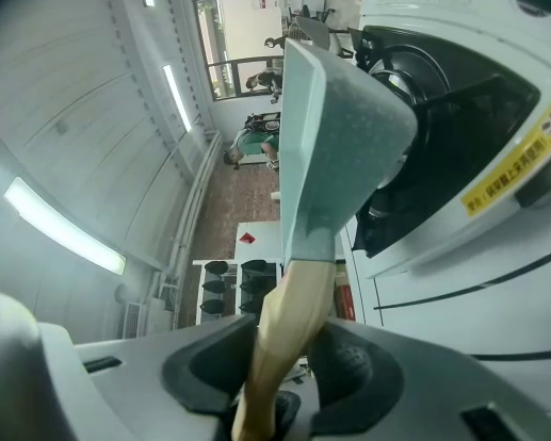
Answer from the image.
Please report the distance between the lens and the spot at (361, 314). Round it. 32 cm
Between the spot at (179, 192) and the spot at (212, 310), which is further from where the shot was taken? The spot at (179, 192)
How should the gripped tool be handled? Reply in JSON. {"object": "spatula-like tool", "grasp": "wooden handle", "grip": "firm enough to stop it twisting", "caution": "keep the head from hitting the burner"}
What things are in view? Spatula-like tool, gas burner, yellow label, white shelf, ceiling lights, people
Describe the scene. The view is turned sideways, and a gripper holds a tool with a wooden handle and a pale blue-green head. Next to it is a white appliance with a black gas burner and a yellow label. Behind are people, a white shelf unit with dark items, a window and long ceiling lights.
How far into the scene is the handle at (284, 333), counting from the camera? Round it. 6 cm
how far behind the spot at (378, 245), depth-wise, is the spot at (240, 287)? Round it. 134 cm
